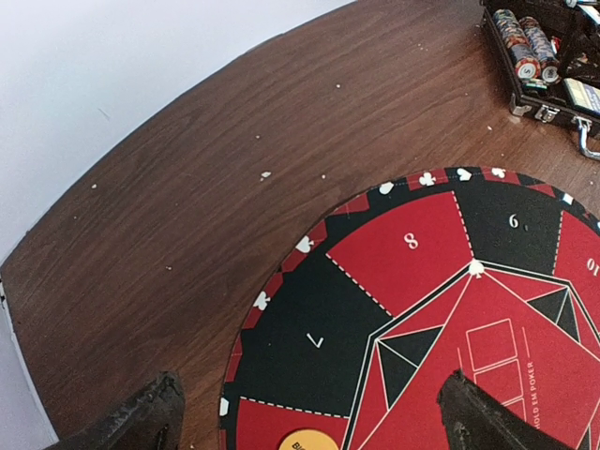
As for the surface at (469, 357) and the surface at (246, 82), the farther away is the surface at (246, 82).
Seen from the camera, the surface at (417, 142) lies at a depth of 30 cm.
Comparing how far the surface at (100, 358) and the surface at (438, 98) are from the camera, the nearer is the surface at (100, 358).
